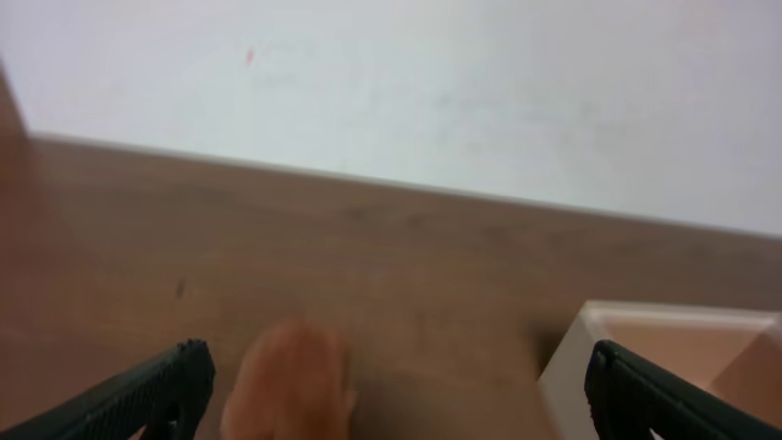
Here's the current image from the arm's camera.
To point right at the brown plush toy, I need to shift 6.5 centimetres left and 14.0 centimetres down.
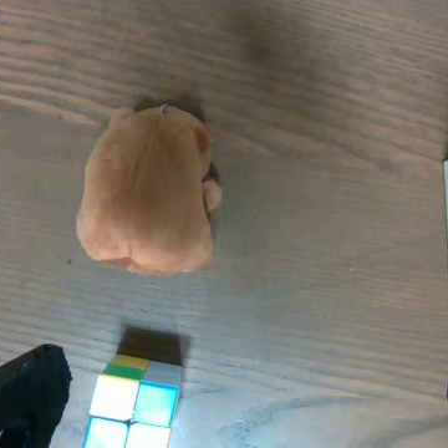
To point right at the multicoloured plastic cube, I need to shift 7.4 centimetres left and 13.5 centimetres down.
